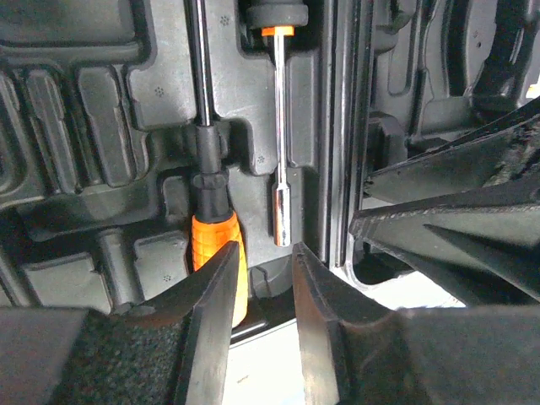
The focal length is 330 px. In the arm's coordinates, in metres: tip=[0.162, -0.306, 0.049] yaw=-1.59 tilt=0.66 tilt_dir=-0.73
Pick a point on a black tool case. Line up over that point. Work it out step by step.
Black tool case: pixel (392, 78)
Spot straight below the gripper: (247, 231)
Offset right in the picture ≈ 0.092 m
Offset up in the picture ≈ 0.072 m
Picture right, in the arm's axes = (cos(yaw), sin(yaw)) = (cos(-1.59), sin(-1.59)) = (-0.019, -1.000)
Picture up, in the arm's axes = (-sin(yaw), cos(yaw)) = (1.000, -0.019)
Move = offset right · picture right + offset up · picture up = 0.092 · (-0.019, -1.000) + 0.072 · (1.000, -0.019) = (0.070, -0.093) m
New position = tip + move = (0.162, -0.306) + (0.070, -0.093) = (0.232, -0.399) m
Length of the move = √(0.070² + (-0.093)²) = 0.116 m
Lined up to begin with (within 0.02 m)? 0.116 ≥ 0.02, so no
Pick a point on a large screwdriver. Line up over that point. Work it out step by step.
Large screwdriver: pixel (214, 224)
Spot straight below the gripper: (247, 231)
Offset right in the picture ≈ -0.019 m
Offset up in the picture ≈ 0.013 m
Picture right, in the arm's axes = (cos(yaw), sin(yaw)) = (cos(-1.59), sin(-1.59)) = (-0.019, -1.000)
Picture up, in the arm's axes = (-sin(yaw), cos(yaw)) = (1.000, -0.019)
Move = offset right · picture right + offset up · picture up = -0.019 · (-0.019, -1.000) + 0.013 · (1.000, -0.019) = (0.013, 0.019) m
New position = tip + move = (0.162, -0.306) + (0.013, 0.019) = (0.175, -0.287) m
Length of the move = √(0.013² + 0.019²) = 0.023 m
Lined up to begin with (within 0.02 m)? 0.023 ≥ 0.02, so no
